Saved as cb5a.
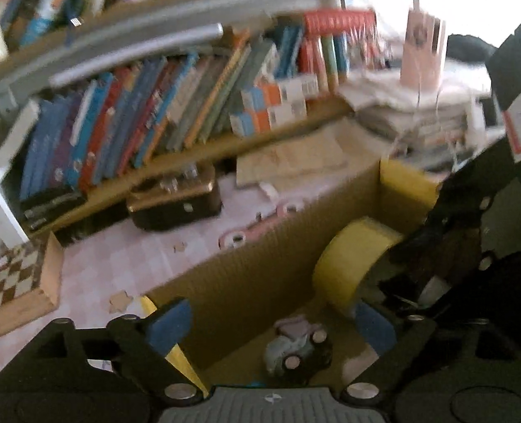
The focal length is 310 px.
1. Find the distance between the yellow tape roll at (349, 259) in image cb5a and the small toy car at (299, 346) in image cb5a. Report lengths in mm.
78 millimeters
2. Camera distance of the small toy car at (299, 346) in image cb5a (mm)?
215 millimeters
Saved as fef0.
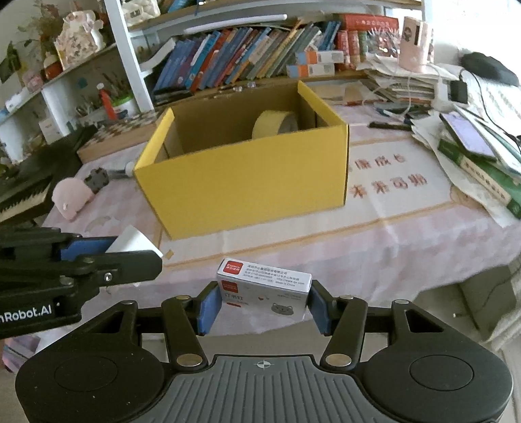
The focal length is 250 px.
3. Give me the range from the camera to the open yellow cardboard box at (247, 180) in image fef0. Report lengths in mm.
274 millimeters
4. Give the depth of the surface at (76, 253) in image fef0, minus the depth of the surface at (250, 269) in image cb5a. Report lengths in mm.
-96 millimeters
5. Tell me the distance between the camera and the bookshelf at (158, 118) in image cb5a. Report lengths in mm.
518 millimeters
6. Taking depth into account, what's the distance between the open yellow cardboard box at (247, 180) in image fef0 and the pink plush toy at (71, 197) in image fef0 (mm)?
364 millimeters
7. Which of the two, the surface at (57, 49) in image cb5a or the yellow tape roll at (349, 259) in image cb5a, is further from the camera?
The surface at (57, 49) in image cb5a
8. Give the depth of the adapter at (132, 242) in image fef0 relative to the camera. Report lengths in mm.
137 millimeters
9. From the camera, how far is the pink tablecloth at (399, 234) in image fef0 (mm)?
273 millimeters
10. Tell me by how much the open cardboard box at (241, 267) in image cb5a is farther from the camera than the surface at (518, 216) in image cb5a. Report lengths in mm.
112 millimeters
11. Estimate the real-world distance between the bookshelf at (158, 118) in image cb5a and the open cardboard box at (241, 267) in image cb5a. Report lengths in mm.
403 millimeters
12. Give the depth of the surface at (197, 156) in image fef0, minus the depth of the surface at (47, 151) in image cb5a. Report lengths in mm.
-199 millimeters
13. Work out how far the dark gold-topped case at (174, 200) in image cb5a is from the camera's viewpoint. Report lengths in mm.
407 millimeters
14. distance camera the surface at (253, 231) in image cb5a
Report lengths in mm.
400 millimeters
